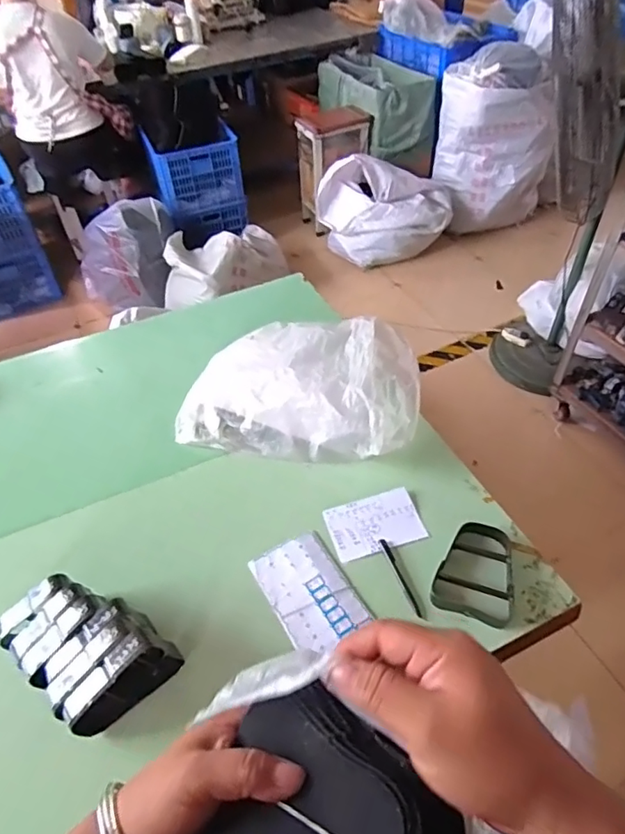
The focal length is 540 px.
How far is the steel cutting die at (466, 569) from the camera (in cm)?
83.5
